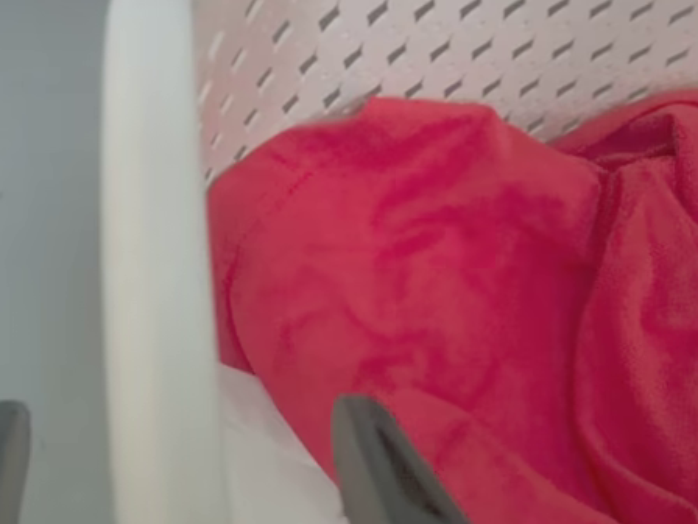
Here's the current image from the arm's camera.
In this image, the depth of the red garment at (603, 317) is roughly 21.3 centimetres.
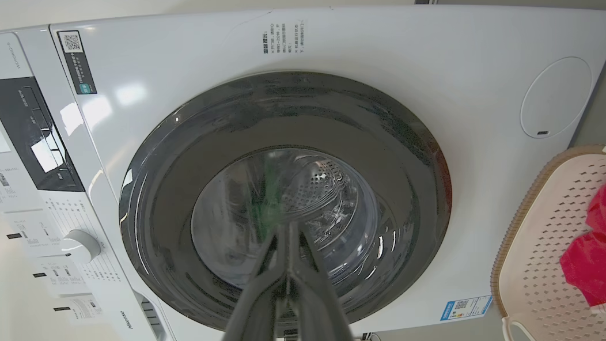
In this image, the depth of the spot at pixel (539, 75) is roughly 38.8 centimetres.
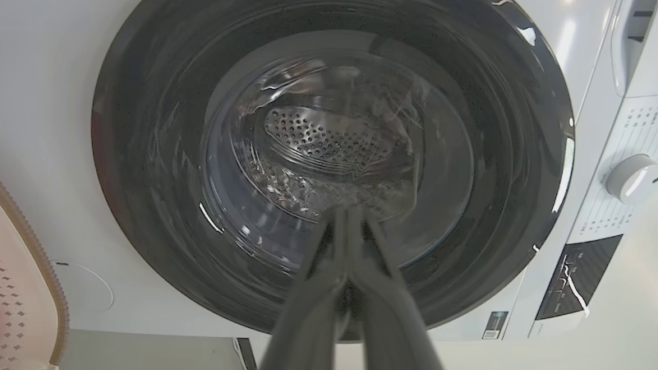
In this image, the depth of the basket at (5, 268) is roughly 46.4 centimetres.
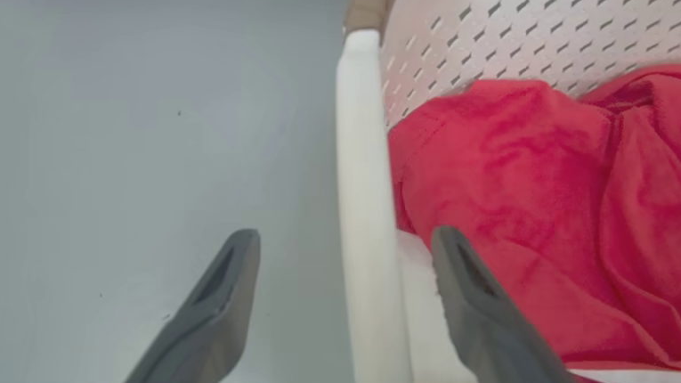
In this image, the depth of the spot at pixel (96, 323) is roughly 22.2 centimetres.
